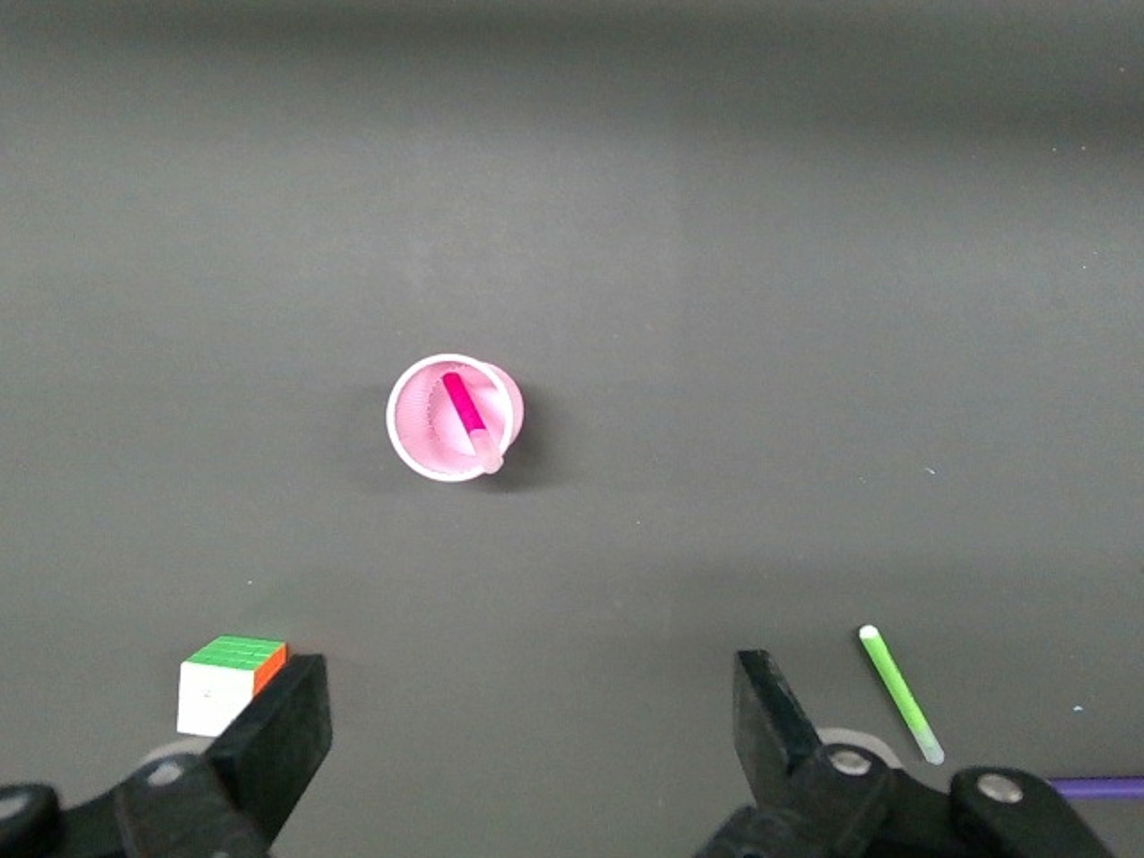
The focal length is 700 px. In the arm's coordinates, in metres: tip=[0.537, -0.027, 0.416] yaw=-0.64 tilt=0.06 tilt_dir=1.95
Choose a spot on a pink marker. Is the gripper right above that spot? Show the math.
Pink marker: pixel (487, 447)
Where the gripper would land: (592, 482)
Error right in the picture ~ -0.071 m
Error up in the picture ~ 0.037 m
Picture right, in the arm's axes = (cos(yaw), sin(yaw)) = (cos(-0.64), sin(-0.64)) = (0.802, -0.597)
Picture up, in the arm's axes = (-sin(yaw), cos(yaw)) = (0.597, 0.802)
Move = error right * picture right + error up * picture up = -0.071 * (0.802, -0.597) + 0.037 * (0.597, 0.802) = (-0.035, 0.072) m
Target = tip + move = (0.537, -0.027) + (-0.035, 0.072) = (0.502, 0.045) m
Distance to move = sqrt((-0.035)**2 + 0.072**2) = 0.080 m
Lined up (within 0.02 m)? 0.080 >= 0.02, so no
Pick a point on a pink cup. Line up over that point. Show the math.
Pink cup: pixel (426, 429)
Where the gripper would land: (592, 482)
Error right in the picture ~ -0.132 m
Error up in the picture ~ 0.047 m
Picture right, in the arm's axes = (cos(yaw), sin(yaw)) = (cos(-0.64), sin(-0.64)) = (0.802, -0.597)
Picture up, in the arm's axes = (-sin(yaw), cos(yaw)) = (0.597, 0.802)
Move = error right * picture right + error up * picture up = -0.132 * (0.802, -0.597) + 0.047 * (0.597, 0.802) = (-0.078, 0.116) m
Target = tip + move = (0.537, -0.027) + (-0.078, 0.116) = (0.459, 0.089) m
Distance to move = sqrt((-0.078)**2 + 0.116**2) = 0.140 m
Lined up already (within 0.02 m)? 0.140 >= 0.02, so no
